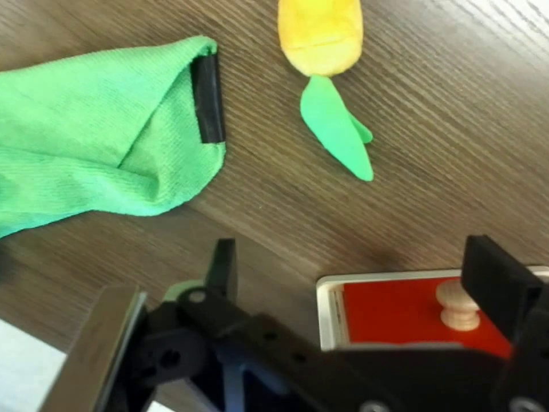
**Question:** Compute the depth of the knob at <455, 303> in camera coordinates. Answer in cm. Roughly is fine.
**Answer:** 22 cm

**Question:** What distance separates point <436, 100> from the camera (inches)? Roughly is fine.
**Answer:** 9 in

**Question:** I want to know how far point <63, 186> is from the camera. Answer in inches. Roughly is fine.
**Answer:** 10 in

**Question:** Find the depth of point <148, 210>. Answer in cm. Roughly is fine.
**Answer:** 25 cm

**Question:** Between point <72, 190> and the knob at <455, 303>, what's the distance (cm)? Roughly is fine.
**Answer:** 23 cm

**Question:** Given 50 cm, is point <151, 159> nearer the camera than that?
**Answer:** yes

